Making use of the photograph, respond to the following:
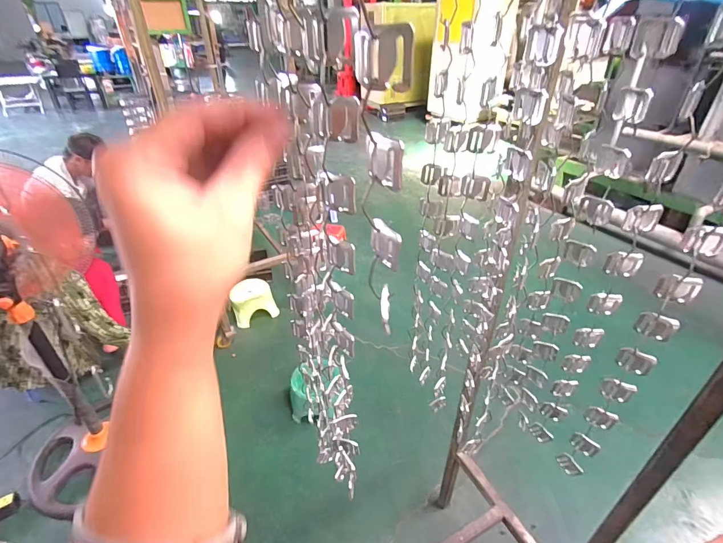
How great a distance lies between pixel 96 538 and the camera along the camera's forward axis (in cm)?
18.5

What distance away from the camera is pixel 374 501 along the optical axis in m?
1.33

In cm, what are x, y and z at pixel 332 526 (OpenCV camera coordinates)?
(-9.7, 84.2, 124.9)

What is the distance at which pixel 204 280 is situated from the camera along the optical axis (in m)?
0.17

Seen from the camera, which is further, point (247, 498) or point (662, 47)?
point (247, 498)

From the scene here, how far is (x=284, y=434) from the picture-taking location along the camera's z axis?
61.14 inches

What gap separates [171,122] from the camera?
159 mm

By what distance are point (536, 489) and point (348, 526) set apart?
2.134 ft

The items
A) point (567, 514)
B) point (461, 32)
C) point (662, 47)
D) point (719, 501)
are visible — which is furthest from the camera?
point (719, 501)

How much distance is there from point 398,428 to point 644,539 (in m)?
0.90

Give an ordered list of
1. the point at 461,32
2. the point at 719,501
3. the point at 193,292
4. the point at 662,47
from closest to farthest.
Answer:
the point at 193,292 < the point at 662,47 < the point at 461,32 < the point at 719,501

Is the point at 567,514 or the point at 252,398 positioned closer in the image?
the point at 567,514

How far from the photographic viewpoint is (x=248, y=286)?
225.3cm

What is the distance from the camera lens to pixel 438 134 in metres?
0.49

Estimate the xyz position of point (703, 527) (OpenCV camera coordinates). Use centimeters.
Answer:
(117.3, 87.6, 129.4)

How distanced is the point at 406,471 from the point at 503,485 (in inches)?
13.45

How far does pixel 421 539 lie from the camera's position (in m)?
1.22

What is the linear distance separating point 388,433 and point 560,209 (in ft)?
4.05

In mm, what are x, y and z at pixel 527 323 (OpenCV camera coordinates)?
(251, 79, 571)

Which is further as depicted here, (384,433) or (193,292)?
(384,433)

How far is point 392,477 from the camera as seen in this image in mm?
1388

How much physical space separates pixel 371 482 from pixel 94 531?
1.36 metres

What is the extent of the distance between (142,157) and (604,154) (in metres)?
0.44
